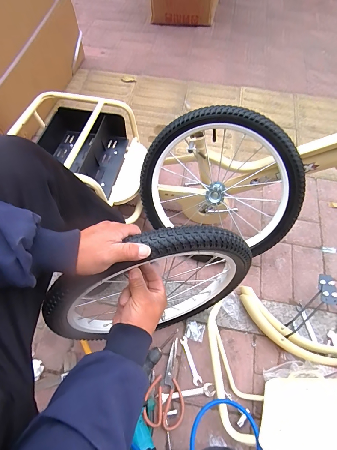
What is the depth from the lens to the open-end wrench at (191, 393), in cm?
69.5
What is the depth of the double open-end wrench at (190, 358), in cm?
72.6
